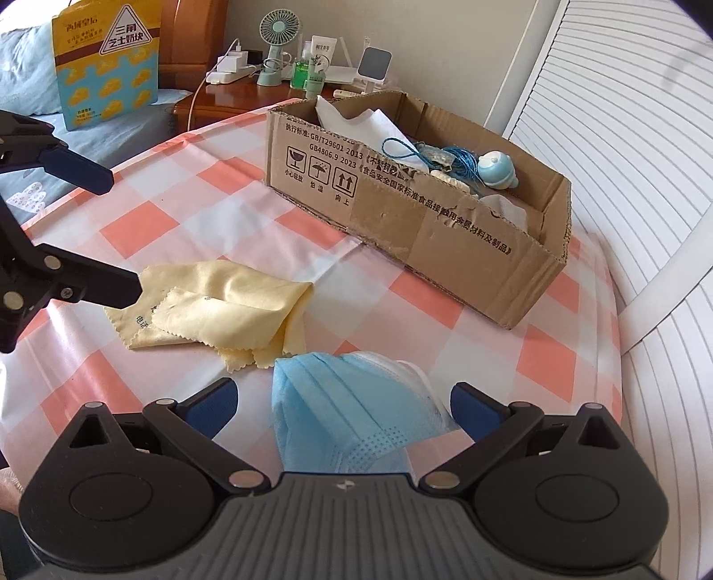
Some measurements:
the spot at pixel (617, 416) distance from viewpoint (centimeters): 20.5
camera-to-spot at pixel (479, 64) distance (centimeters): 71.1
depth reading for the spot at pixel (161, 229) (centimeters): 23.8
